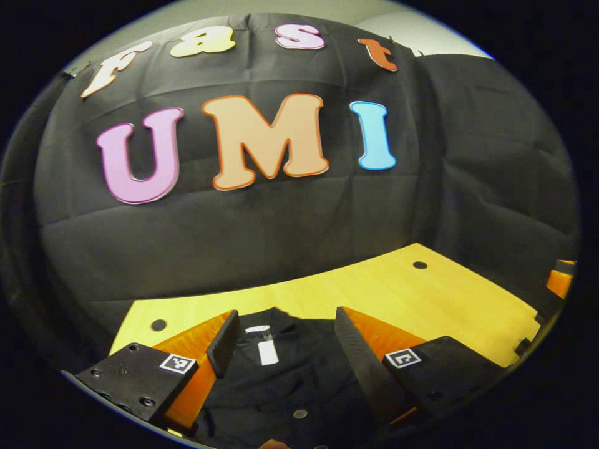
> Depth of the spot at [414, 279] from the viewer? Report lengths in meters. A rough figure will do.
The camera is 0.51 m from the spot at [414, 279].
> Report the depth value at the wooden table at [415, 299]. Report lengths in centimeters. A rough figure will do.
Around 42 cm.
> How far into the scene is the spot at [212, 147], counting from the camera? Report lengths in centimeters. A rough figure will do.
It's about 44 cm away.
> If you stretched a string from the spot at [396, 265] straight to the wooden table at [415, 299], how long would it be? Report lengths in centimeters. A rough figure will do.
The distance is about 20 cm.
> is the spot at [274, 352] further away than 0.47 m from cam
No.
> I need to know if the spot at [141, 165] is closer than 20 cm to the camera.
No.
